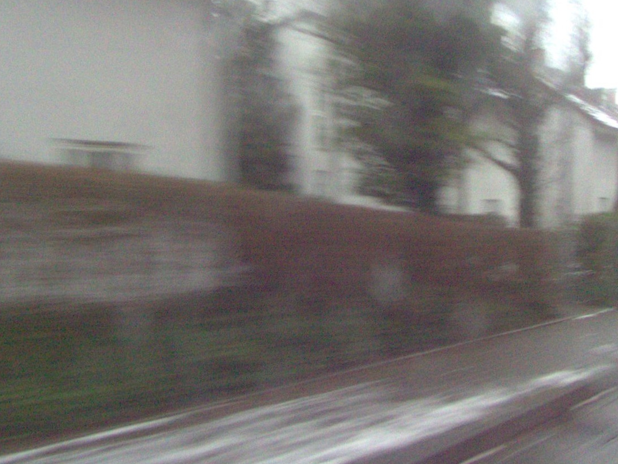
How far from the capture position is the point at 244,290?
16.0ft

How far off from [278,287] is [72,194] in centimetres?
204

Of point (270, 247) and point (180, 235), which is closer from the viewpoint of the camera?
point (180, 235)

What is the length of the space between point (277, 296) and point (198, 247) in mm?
783

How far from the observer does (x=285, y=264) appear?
16.1 ft

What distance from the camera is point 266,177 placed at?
50.4 ft

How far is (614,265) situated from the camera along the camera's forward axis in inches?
390

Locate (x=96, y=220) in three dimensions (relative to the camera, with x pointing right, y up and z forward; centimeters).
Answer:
(-143, 7, 378)

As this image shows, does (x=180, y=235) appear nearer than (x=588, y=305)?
Yes

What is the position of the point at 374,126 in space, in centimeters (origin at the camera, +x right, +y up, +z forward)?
(101, 156, 857)

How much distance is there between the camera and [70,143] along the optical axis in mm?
6893

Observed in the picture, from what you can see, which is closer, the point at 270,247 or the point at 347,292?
the point at 270,247

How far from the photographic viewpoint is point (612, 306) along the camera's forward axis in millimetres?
9249

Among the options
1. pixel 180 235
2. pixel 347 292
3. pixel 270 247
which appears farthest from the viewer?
pixel 347 292

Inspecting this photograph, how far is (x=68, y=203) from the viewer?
3.56 metres

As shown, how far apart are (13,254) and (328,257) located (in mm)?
2761

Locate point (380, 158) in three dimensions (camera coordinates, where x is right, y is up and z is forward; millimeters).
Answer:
(1099, 1086, 8514)

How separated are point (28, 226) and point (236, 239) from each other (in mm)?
1507

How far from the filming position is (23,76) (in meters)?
6.46

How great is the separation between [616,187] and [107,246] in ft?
74.2

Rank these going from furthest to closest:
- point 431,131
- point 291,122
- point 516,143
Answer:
point 291,122
point 516,143
point 431,131

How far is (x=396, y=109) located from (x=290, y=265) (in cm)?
360

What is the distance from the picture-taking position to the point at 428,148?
771 centimetres
